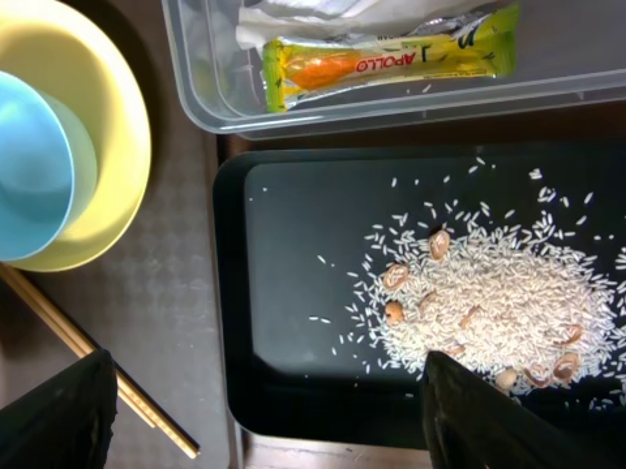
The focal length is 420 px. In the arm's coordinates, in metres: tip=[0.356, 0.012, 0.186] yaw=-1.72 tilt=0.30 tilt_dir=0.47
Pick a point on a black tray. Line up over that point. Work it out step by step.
Black tray: pixel (300, 201)
Where the gripper would land: (315, 231)
Gap right in the picture: about -0.010 m
Gap up in the picture: about 0.021 m
Picture right, in the arm's axes = (cos(yaw), sin(yaw)) = (cos(-1.72), sin(-1.72)) = (-0.149, -0.989)
Picture up, in the arm's axes = (-sin(yaw), cos(yaw)) = (0.989, -0.149)
Move = gap right * picture right + gap up * picture up = -0.010 * (-0.149, -0.989) + 0.021 * (0.989, -0.149) = (0.022, 0.007) m
Target = tip + move = (0.356, 0.012) + (0.022, 0.007) = (0.378, 0.019) m
Length of the move = sqrt(0.022^2 + 0.007^2) = 0.023 m
Lined up before moving (within 0.02 m)? 0.023 >= 0.02, so no
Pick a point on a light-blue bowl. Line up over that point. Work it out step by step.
Light-blue bowl: pixel (1, 156)
Where the gripper would land: (315, 231)
Gap right in the picture: about -0.231 m
Gap up in the picture: about 0.048 m
Picture right, in the arm's axes = (cos(yaw), sin(yaw)) = (cos(-1.72), sin(-1.72)) = (-0.149, -0.989)
Picture up, in the arm's axes = (-sin(yaw), cos(yaw)) = (0.989, -0.149)
Move = gap right * picture right + gap up * picture up = -0.231 * (-0.149, -0.989) + 0.048 * (0.989, -0.149) = (0.082, 0.221) m
Target = tip + move = (0.356, 0.012) + (0.082, 0.221) = (0.438, 0.233) m
Length of the move = sqrt(0.082^2 + 0.221^2) = 0.236 m
Lined up before moving (within 0.02 m)? 0.236 >= 0.02, so no
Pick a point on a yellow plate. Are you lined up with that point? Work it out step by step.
Yellow plate: pixel (30, 38)
Where the gripper would land: (315, 231)
Gap right in the picture: about -0.197 m
Gap up in the picture: about 0.128 m
Picture right, in the arm's axes = (cos(yaw), sin(yaw)) = (cos(-1.72), sin(-1.72)) = (-0.149, -0.989)
Picture up, in the arm's axes = (-sin(yaw), cos(yaw)) = (0.989, -0.149)
Move = gap right * picture right + gap up * picture up = -0.197 * (-0.149, -0.989) + 0.128 * (0.989, -0.149) = (0.156, 0.176) m
Target = tip + move = (0.356, 0.012) + (0.156, 0.176) = (0.512, 0.188) m
Length of the move = sqrt(0.156^2 + 0.176^2) = 0.235 m
Lined up (within 0.02 m)? 0.235 >= 0.02, so no
